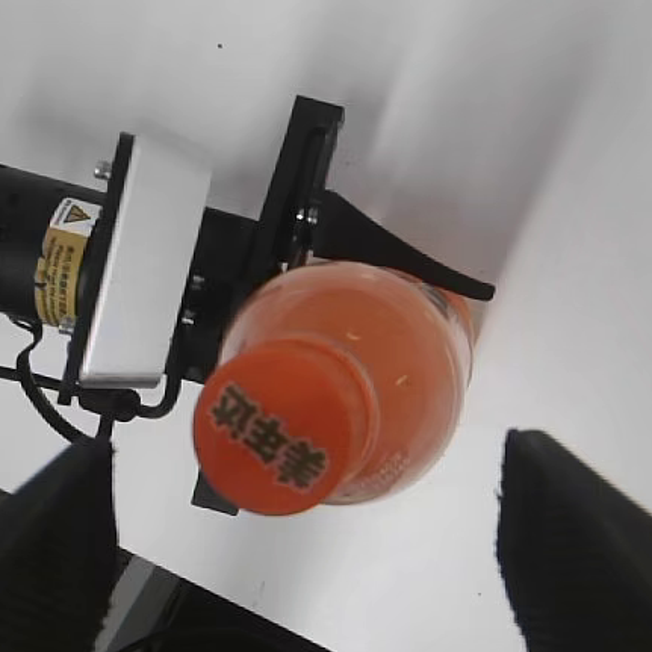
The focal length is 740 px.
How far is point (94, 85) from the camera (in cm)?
38.6
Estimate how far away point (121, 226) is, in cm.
20.4
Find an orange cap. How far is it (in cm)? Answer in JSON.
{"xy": [285, 412], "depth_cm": 12.8}
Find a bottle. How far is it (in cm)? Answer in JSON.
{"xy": [332, 400], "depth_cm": 12.8}
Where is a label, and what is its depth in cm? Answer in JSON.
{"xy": [73, 220], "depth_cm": 27.4}
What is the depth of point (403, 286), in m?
0.19
